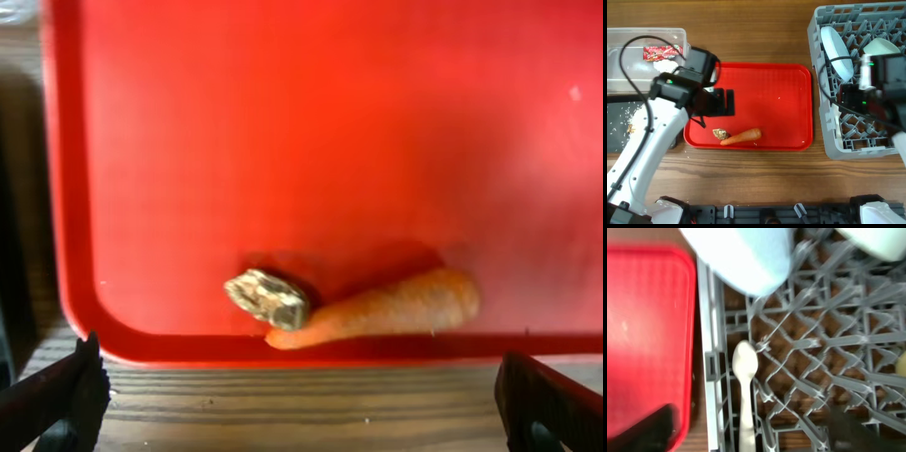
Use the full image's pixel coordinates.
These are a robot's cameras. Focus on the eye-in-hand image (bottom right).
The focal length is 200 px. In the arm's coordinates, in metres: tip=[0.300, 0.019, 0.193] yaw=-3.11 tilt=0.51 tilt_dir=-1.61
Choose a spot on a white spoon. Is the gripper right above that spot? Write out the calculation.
White spoon: at (746, 390)
Where the gripper would land: (744, 376)
Error right in the picture ≈ 0.002 m
Error up in the picture ≈ -0.019 m
Picture right, in the arm's axes = (cos(yaw), sin(yaw)) = (cos(-3.11), sin(-3.11)) = (-1.000, -0.032)
Picture up, in the arm's axes = (-sin(yaw), cos(yaw)) = (0.032, -1.000)
Move = error right × picture right + error up × picture up = 0.002 × (-1.000, -0.032) + (-0.019) × (0.032, -1.000) = (-0.003, 0.019) m
Target = tip + move = (0.300, 0.019) + (-0.003, 0.019) = (0.297, 0.038) m
Length of the move = √((-0.003)² + 0.019²) = 0.019 m
Lined up (within 0.02 m)? 0.019 < 0.02, so yes
